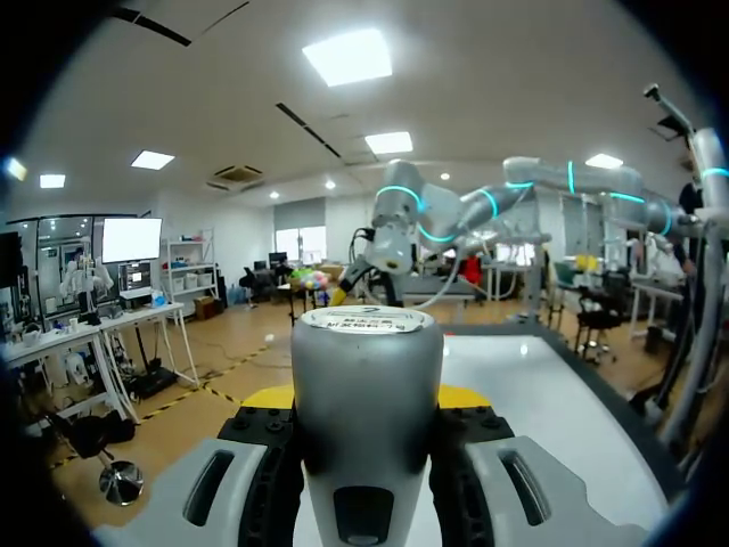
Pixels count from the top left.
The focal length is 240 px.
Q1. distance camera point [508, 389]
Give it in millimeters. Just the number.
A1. 408

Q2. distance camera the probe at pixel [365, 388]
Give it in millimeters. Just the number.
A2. 64

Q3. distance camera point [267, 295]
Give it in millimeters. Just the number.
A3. 5156

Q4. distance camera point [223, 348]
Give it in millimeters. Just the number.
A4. 2457

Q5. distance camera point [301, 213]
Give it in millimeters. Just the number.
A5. 5243

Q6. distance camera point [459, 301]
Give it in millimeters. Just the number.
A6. 1626

